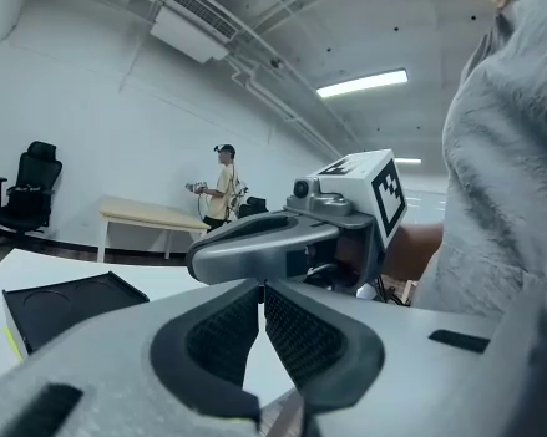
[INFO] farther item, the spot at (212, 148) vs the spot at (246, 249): The spot at (212, 148).
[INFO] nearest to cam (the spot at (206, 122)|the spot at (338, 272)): The spot at (338, 272).
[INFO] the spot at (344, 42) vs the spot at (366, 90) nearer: The spot at (344, 42).
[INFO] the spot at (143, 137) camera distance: 6 ft.
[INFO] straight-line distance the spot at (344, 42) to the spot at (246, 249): 10 ft.
